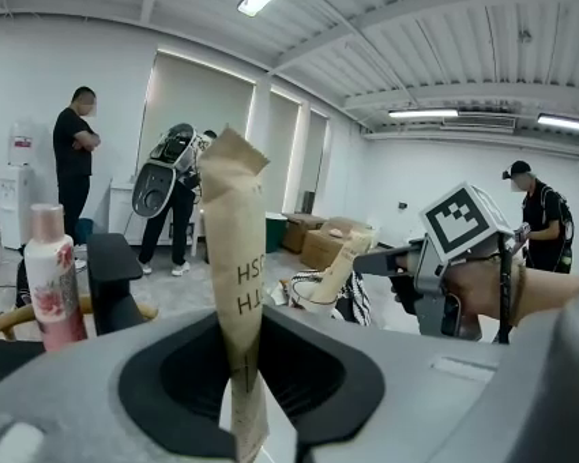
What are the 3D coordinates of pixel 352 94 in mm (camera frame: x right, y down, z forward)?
(1300, -2545, 3464)

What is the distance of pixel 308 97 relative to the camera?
3.44 metres

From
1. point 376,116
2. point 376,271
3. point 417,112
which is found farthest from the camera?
point 376,116

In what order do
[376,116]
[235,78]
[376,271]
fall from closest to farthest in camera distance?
[376,271] → [235,78] → [376,116]

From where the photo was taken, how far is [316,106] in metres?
3.63

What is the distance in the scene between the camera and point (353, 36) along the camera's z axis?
64.67 inches

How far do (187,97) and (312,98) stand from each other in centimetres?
237.9

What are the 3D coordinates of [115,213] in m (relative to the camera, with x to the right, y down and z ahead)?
(-1.692, -0.144, 1.565)

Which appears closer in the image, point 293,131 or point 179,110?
point 179,110

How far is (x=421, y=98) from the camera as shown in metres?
2.68

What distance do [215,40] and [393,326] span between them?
138.57 inches

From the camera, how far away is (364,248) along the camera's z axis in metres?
0.36

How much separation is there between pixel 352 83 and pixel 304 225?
101.57 inches

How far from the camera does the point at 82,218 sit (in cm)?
161.3

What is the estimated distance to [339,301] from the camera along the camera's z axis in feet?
4.09

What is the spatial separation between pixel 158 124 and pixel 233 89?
127.3 cm

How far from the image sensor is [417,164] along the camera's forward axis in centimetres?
413.3

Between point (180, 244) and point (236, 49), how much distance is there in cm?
262.9

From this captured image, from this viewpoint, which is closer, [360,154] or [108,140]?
[108,140]

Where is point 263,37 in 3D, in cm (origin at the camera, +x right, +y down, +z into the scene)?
(-21.1, -252.3, 201.1)

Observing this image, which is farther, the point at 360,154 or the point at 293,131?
the point at 360,154

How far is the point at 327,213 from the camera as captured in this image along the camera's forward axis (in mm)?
4610

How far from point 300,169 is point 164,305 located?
10.347 feet
